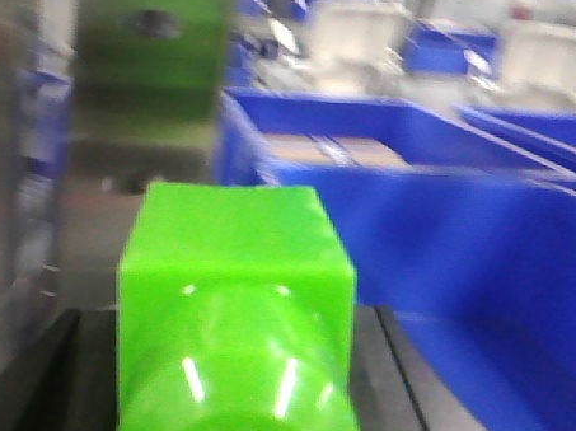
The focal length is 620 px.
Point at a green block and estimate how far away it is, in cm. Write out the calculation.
Pixel: (237, 276)
Edge pixels: (117, 343), (351, 343)
Size in pixels = 351 - 117 = 234 px
Actual size ≈ 3.3 cm
Distance from the camera = focal length × actual size / size in pixels = 620 × 3.3 / 234 = 8.7 cm
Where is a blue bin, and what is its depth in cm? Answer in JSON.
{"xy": [510, 314], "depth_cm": 65.0}
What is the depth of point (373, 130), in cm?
103.5
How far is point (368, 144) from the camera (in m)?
1.016
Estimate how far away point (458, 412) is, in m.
0.083
